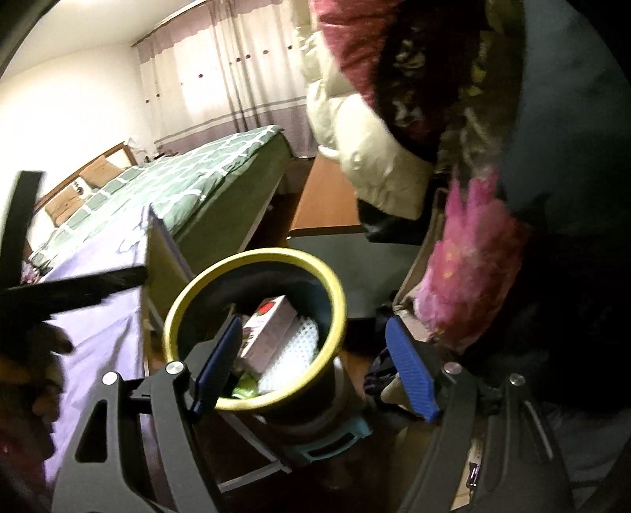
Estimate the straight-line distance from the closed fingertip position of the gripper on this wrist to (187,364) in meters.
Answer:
0.072

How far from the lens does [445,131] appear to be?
13.9cm

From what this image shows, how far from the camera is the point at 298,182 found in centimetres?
233.8

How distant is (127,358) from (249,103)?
10.021ft

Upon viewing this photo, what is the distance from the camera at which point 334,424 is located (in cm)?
43.0

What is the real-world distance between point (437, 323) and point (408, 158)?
14.2 cm

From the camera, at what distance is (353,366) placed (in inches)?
32.85

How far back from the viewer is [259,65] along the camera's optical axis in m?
2.107

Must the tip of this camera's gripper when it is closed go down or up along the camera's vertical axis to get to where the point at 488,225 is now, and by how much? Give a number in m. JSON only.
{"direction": "up", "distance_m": 0.054}

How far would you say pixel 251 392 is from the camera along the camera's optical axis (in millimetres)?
294

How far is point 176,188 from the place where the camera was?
1.093 meters

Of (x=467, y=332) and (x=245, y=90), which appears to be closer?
(x=467, y=332)

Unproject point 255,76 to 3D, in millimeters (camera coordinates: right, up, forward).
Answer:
(-671, 2130, 2203)

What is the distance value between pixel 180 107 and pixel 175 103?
0.362ft

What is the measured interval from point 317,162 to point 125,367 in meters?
1.005

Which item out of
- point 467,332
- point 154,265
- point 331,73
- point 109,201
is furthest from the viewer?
point 109,201

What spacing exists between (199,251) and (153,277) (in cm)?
34.2

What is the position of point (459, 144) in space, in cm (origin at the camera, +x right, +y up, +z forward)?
(9.0, 7.0, 11.7)

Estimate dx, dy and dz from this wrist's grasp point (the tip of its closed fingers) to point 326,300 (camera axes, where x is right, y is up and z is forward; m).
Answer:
(0.016, -0.018, 0.178)

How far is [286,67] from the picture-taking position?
2.114 metres

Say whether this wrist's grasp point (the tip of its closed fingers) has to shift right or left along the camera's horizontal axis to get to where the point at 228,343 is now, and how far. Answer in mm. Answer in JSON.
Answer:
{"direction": "left", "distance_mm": 37}

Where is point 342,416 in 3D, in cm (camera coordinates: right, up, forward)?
(6.3, -34.2, 43.7)

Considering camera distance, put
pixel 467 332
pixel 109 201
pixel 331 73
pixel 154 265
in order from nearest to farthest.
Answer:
pixel 467 332, pixel 331 73, pixel 154 265, pixel 109 201

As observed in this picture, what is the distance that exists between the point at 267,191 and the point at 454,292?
61.20 inches

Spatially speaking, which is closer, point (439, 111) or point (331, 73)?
point (439, 111)

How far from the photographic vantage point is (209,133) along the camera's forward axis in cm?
268.9

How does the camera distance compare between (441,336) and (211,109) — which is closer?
(441,336)
